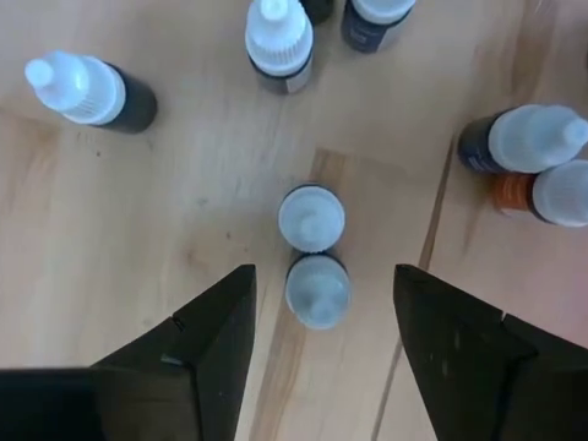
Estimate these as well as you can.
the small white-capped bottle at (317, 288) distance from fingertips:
1.1 cm.
